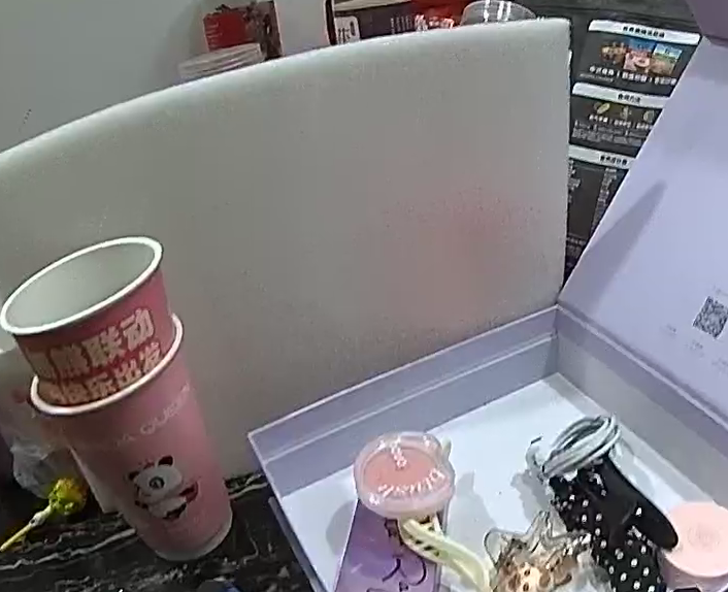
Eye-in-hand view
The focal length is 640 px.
**Question:** Compare the depth of the pink disc @ (702, 539) and the point at (149, 44). Which is farther?
**Answer:** The point at (149, 44).

**Question:** Give me the range from the camera to the purple card @ (391, 577). Roughly is fine.
**Answer:** 12 inches.

**Question:** Which of the white foam board @ (283, 220) or the leopard star clip @ (536, 570) is the shorter distance from the camera?
**Answer:** The leopard star clip.

**Question:** How far away from the viewer does the point at (650, 37) sit? Roughly is fine.
**Answer:** 16 inches.

